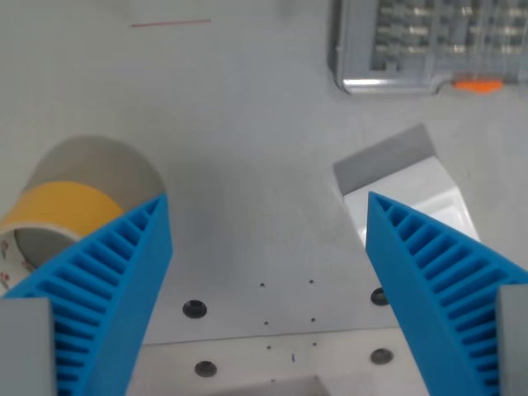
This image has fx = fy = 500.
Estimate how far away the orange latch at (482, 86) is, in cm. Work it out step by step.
Physical size: about 2.8 cm
Endpoints: (453, 86), (502, 86)
Size in pixels = 502 - 453 = 49 px
Depth = focal length * physical size / size in pixels = 500 * 2.8 / 49 = 28.6 cm
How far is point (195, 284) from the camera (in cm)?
36.5
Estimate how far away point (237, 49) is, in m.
0.288
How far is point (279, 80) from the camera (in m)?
0.297
